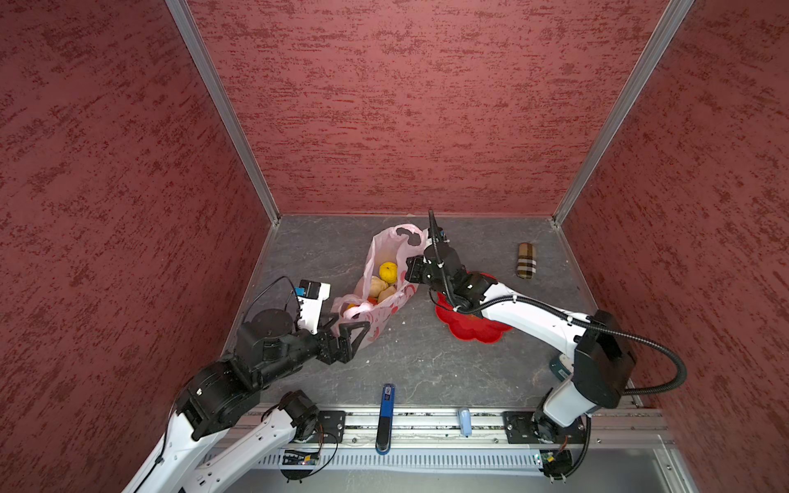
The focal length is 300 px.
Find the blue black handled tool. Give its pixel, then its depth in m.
(389, 390), 0.781 m
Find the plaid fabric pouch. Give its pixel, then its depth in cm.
(527, 262), 105.6 cm
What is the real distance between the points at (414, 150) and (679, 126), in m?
0.706
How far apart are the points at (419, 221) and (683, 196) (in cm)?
80.1
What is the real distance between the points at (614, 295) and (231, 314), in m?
1.244
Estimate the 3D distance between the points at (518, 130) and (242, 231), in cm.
99.5
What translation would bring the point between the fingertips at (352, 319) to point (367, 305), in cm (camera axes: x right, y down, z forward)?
3.6, -3.7, -3.5
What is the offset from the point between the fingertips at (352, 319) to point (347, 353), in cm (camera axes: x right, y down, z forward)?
0.8, 3.4, -9.8
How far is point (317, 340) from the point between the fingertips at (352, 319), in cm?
10.6
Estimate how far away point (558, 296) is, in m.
1.017
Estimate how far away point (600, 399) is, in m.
0.470
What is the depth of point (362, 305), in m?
0.579
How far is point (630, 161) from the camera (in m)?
0.894
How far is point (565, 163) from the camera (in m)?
1.082
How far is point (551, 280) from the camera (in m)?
1.048
